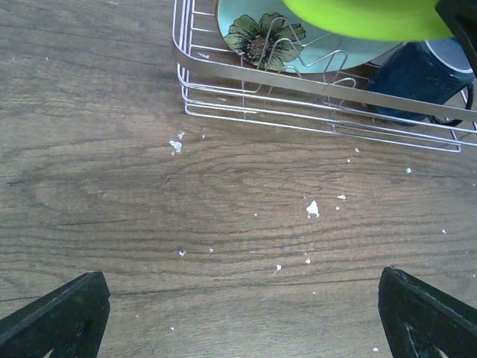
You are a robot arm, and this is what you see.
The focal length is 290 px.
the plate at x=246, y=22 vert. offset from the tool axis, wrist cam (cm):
9.5 up
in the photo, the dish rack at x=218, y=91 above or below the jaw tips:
above
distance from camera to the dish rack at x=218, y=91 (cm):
32.1
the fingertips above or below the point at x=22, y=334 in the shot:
above
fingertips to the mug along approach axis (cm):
25.8
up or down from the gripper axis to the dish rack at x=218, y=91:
up
